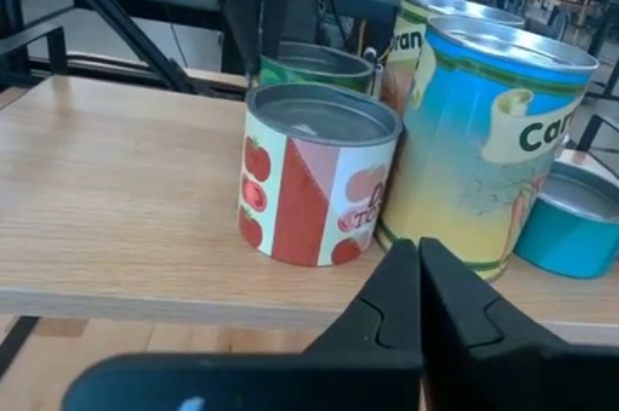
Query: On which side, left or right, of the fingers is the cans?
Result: left
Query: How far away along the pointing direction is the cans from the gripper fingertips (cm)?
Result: about 6.7 cm
